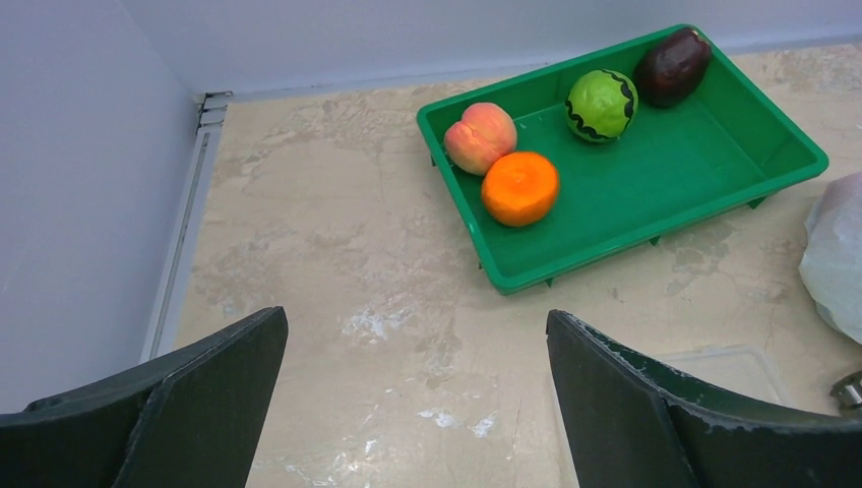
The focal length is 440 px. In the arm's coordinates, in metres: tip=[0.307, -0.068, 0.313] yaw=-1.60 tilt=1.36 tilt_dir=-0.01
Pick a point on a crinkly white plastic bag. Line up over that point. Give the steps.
Crinkly white plastic bag: at (830, 266)
Going straight down, the gripper lands at: (456, 431)
Error right in the image ~ 0.350 m
Error up in the image ~ 0.128 m
Image right, in the arm's axes = (cos(yaw), sin(yaw)) = (cos(-1.60), sin(-1.60)) = (-0.029, -1.000)
Image up, in the arm's axes = (-sin(yaw), cos(yaw)) = (1.000, -0.029)
Move = error right * image right + error up * image up = 0.350 * (-0.029, -1.000) + 0.128 * (1.000, -0.029) = (0.118, -0.354) m
Target = tip + move = (0.307, -0.068) + (0.118, -0.354) = (0.425, -0.422) m
Length of the move = sqrt(0.118**2 + (-0.354)**2) = 0.373 m
Already lined up (within 0.02 m)? 0.373 >= 0.02, so no
